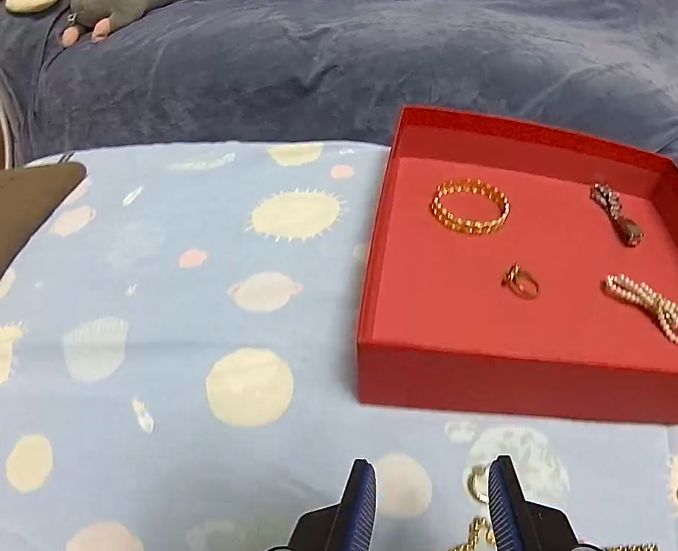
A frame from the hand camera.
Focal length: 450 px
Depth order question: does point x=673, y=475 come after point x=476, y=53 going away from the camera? No.
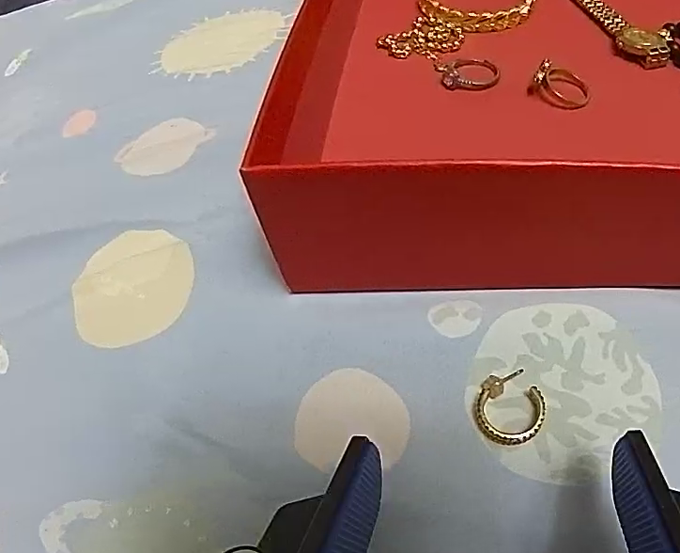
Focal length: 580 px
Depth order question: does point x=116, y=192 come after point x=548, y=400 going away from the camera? Yes.
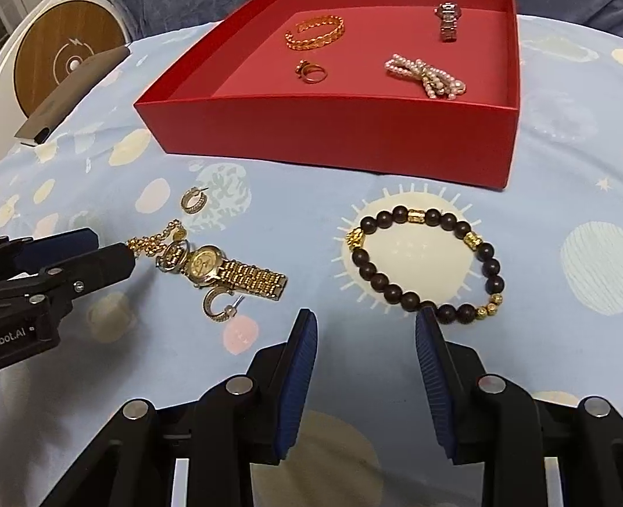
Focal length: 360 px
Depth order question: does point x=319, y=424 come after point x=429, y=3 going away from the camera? No.
